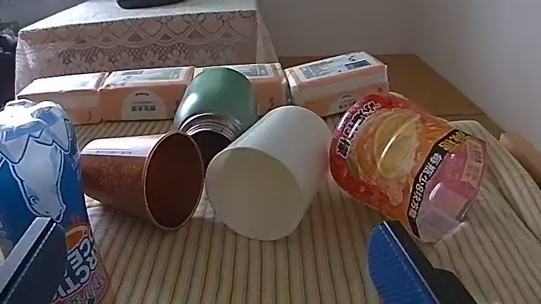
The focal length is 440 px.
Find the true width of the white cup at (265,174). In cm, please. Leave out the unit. 6.7
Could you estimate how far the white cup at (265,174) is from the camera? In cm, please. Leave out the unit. 28.6
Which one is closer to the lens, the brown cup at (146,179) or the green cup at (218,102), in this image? brown cup
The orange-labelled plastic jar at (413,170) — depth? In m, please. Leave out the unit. 0.256
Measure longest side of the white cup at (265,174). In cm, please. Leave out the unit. 11.1
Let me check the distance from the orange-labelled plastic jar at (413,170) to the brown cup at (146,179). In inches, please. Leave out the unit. 7.0
